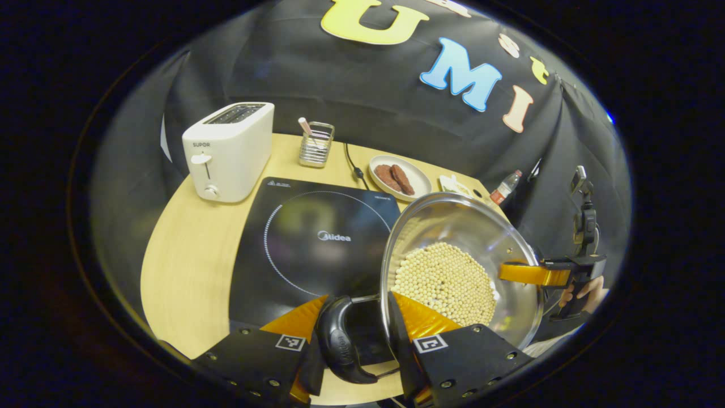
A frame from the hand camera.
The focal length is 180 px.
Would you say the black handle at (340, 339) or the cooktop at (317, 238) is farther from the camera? the cooktop
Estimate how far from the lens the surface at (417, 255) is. ~0.223 m
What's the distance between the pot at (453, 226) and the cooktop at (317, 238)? ~0.211 m
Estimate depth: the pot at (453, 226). ~0.249 m
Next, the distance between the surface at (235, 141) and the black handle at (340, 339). ~0.303 m
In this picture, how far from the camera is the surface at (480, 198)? ~0.729 m
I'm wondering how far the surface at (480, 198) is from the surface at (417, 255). ~0.718 m
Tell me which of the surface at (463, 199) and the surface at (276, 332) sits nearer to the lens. the surface at (276, 332)
